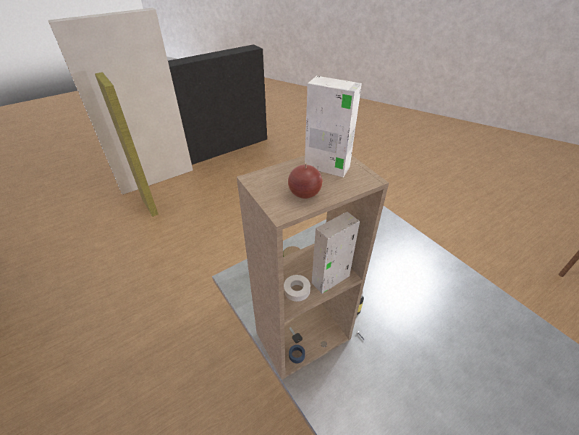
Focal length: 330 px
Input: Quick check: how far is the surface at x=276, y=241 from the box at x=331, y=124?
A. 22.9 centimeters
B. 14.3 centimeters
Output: A
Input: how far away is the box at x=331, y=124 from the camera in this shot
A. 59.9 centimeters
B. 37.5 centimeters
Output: A
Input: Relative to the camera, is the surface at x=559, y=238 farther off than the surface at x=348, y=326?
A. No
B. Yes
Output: B
